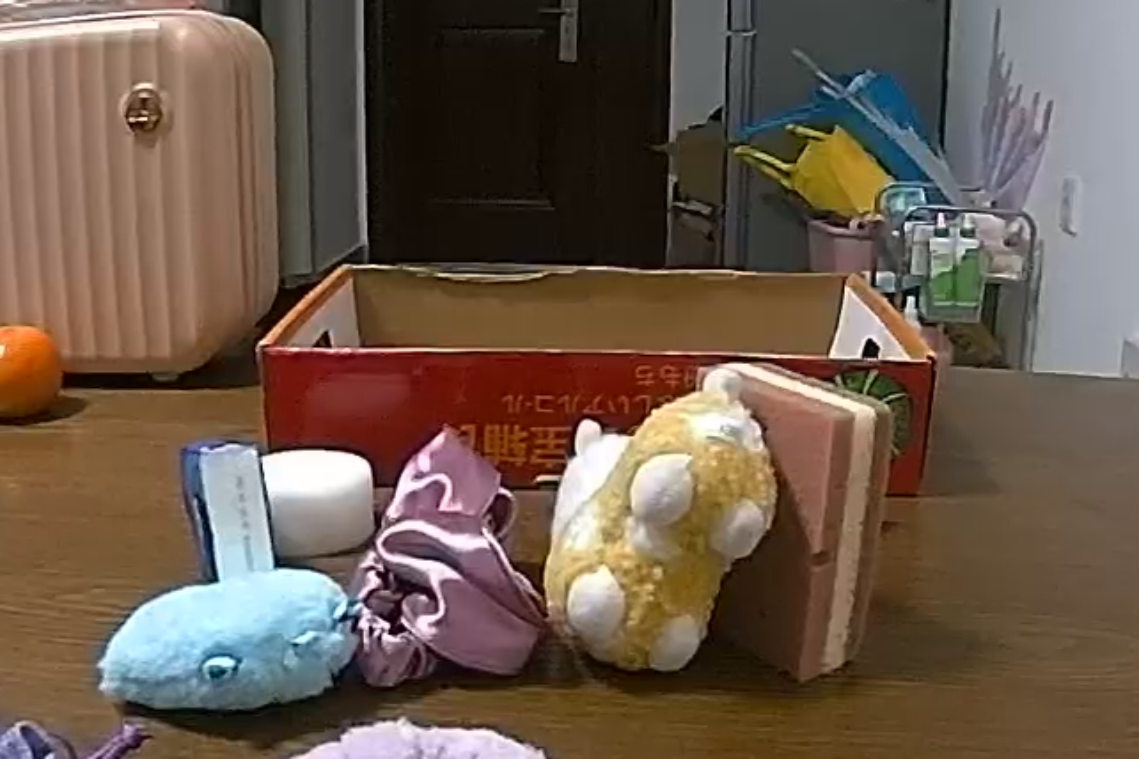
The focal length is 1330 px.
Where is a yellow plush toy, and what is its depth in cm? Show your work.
Location: (660, 543)
Edges: (626, 671), (697, 387)
Span in pixels = √((697 - 626)² + (671 - 387)²) = 293 px
Real span ≈ 10.1 cm
Depth = focal length × real span / span in pixels = 1330 × 10.1 / 293 = 45.8 cm
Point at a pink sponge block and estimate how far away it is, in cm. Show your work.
Location: (816, 534)
Edges: (792, 374), (805, 681)
Span in pixels = √((805 - 792)² + (681 - 374)²) = 307 px
Real span ≈ 10.9 cm
Depth = focal length × real span / span in pixels = 1330 × 10.9 / 307 = 47.2 cm
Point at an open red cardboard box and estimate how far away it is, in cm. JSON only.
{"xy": [586, 366], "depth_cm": 62.4}
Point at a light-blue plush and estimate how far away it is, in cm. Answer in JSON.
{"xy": [226, 641], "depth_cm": 41.8}
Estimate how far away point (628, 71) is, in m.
4.93
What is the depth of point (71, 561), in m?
0.56
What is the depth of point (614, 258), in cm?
520.6
